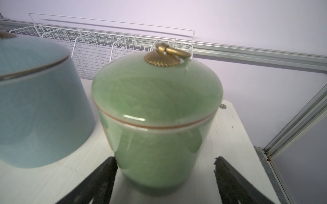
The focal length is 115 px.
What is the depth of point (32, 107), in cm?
8.1
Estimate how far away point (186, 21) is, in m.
0.321
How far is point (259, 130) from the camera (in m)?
0.494
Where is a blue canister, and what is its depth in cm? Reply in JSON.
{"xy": [35, 114], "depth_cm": 8.4}
